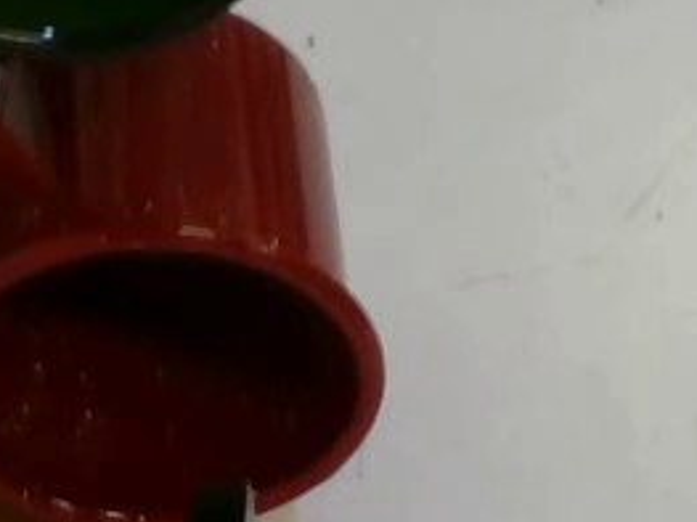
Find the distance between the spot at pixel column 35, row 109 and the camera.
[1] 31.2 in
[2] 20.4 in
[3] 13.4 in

[3]

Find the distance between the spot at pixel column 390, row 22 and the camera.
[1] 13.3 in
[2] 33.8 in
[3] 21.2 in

[3]

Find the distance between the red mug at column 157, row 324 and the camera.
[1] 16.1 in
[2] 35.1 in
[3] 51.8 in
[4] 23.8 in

[1]

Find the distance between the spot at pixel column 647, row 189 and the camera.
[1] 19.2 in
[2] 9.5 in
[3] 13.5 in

[1]

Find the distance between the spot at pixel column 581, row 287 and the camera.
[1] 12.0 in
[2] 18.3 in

[2]

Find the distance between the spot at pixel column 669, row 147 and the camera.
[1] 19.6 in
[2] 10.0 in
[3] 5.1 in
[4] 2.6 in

[1]

